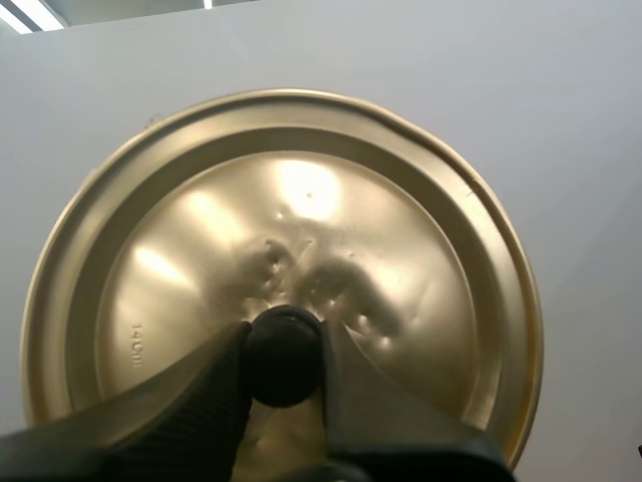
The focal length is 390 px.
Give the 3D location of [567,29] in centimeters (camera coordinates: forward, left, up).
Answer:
(43.7, -27.0, 23.8)

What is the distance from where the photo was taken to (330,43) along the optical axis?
36.3 centimetres

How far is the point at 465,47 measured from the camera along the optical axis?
0.405 meters

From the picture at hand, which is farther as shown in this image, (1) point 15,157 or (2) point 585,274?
(2) point 585,274

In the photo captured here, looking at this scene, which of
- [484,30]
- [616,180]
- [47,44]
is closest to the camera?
[47,44]

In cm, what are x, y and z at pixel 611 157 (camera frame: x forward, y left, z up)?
(48.9, -35.9, 10.5)

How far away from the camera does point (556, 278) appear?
1.634 ft

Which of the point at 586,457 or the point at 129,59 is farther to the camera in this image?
the point at 586,457

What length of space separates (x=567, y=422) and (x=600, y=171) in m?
0.346

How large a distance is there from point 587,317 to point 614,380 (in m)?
0.115

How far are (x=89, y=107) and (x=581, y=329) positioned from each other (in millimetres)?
619

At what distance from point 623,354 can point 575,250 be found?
186mm

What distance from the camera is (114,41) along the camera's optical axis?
317mm

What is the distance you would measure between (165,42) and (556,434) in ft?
2.189

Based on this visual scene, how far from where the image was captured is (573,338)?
1.705ft

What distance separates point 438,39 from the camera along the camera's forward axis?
0.395 metres

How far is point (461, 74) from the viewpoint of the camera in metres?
0.410

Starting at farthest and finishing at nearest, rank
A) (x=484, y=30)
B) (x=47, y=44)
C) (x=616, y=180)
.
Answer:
1. (x=616, y=180)
2. (x=484, y=30)
3. (x=47, y=44)

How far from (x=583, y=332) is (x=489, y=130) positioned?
311 mm

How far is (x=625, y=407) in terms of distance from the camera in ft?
1.845

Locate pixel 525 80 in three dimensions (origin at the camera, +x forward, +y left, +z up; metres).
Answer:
(0.435, -0.222, 0.179)

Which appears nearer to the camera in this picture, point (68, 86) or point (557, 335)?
point (68, 86)

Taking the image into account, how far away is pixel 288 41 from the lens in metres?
0.353
